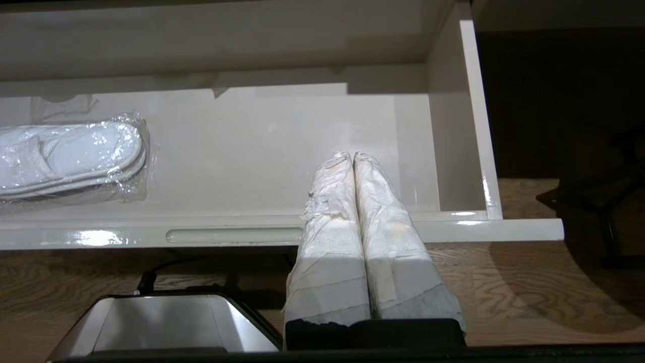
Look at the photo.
From the spot at pixel column 357, row 58, how far is the spot at pixel column 504, row 266? I need it in centimetres. Just the number.
64.9
Is the spot at pixel column 65, row 89 in front of the spot at pixel column 81, row 257, as seen from the camera? Write 1 for yes and 0 for no.
1
Which of the spot at pixel column 82, row 296 and the spot at pixel column 357, row 58 is the camera farther from?
spot at pixel column 82, row 296
